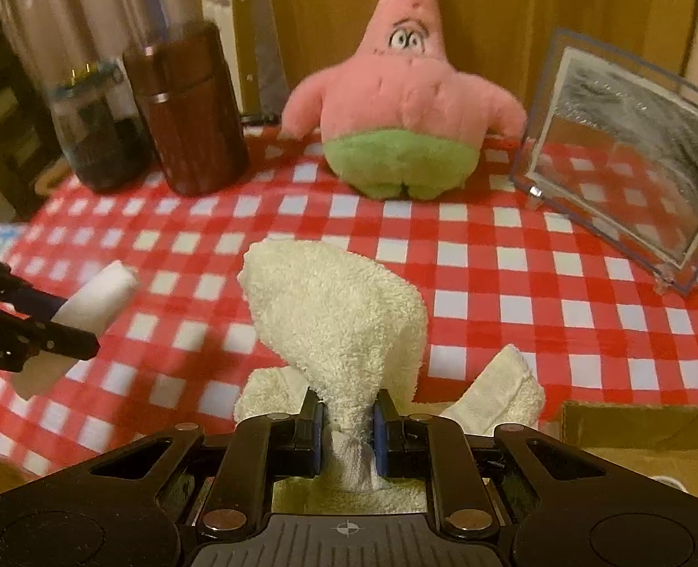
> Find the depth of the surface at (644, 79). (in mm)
267 mm
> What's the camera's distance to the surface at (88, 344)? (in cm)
22.1 cm
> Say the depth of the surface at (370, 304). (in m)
0.146 m
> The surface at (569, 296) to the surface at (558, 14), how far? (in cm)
31.3 cm
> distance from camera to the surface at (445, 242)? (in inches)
14.8 in
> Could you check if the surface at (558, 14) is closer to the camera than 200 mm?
no
